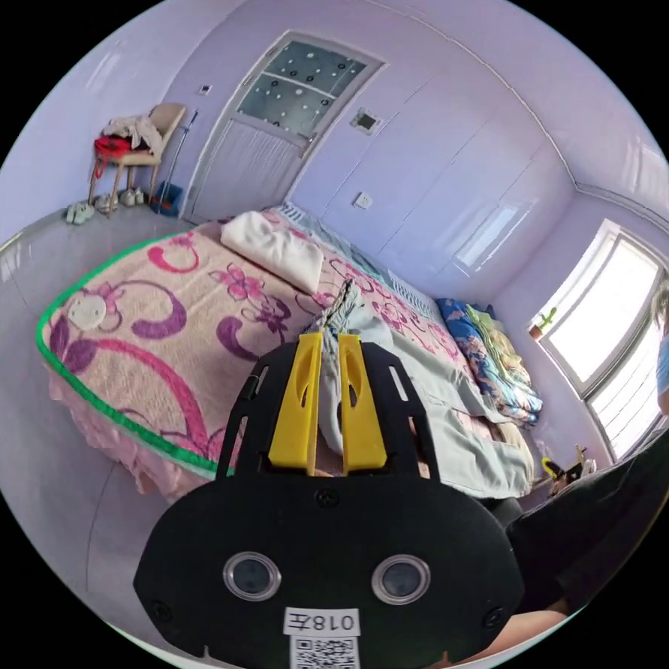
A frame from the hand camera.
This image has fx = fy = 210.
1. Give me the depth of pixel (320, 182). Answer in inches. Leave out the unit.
62.9
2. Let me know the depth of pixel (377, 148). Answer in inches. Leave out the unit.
54.4
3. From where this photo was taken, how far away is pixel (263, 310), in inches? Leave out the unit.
20.2
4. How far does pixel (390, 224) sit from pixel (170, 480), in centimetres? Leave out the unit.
217.6
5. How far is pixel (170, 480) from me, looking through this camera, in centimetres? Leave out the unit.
26.0
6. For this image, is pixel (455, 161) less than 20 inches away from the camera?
nope
